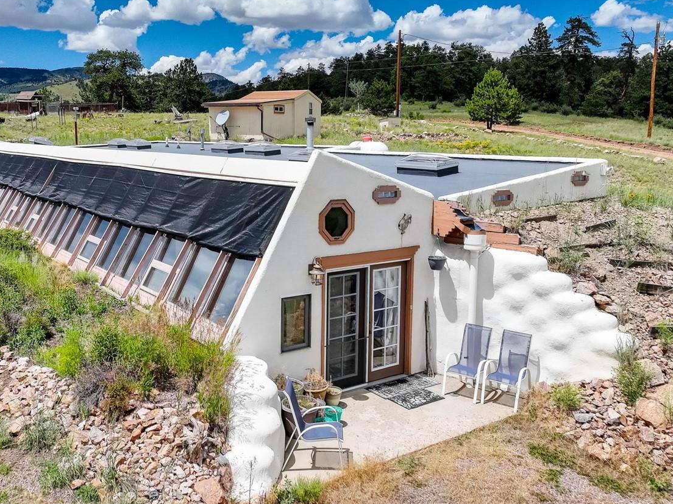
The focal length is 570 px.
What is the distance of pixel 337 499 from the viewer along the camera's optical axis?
6.05 meters

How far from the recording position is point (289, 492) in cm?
607

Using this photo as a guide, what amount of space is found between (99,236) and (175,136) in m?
20.5

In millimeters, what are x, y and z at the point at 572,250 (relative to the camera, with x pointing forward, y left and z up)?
(10049, -4000, 55)

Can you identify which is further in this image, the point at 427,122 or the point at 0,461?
the point at 427,122

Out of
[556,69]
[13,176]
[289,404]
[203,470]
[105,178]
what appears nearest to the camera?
[203,470]

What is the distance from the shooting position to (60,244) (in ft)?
41.4

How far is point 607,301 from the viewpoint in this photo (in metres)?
8.83

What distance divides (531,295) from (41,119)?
49434mm

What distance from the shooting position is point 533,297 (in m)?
8.64

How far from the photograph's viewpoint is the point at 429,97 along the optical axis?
222 feet

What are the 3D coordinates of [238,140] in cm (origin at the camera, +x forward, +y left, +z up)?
(3364, 592, 675)

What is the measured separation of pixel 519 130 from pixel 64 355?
3899 centimetres

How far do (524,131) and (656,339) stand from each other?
34326mm

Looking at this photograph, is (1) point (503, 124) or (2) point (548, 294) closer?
(2) point (548, 294)

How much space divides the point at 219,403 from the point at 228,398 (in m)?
0.15

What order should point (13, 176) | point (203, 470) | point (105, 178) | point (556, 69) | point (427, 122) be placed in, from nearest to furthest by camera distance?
point (203, 470)
point (105, 178)
point (13, 176)
point (427, 122)
point (556, 69)

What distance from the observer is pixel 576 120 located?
49.1 m

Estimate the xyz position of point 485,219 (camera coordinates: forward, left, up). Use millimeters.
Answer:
(10782, -2751, 631)

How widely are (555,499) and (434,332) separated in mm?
3499

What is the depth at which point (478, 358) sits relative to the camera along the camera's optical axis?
8980 millimetres

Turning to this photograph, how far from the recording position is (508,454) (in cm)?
714
